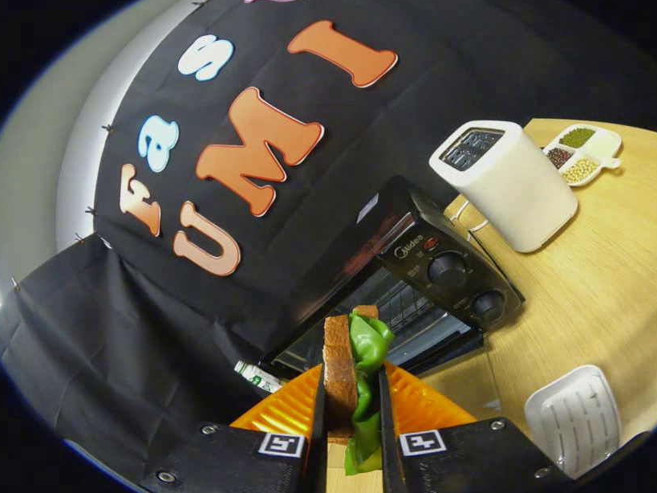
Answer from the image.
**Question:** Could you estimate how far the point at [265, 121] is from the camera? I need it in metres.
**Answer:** 0.637 m

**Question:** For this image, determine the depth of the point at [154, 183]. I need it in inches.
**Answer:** 32.5 in

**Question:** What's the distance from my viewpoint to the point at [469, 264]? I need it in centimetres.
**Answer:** 20.5 cm

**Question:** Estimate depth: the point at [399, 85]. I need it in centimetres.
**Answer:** 51.6 cm

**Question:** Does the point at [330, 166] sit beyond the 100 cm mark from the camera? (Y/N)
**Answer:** N

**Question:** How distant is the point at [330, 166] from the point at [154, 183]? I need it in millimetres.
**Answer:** 699 mm

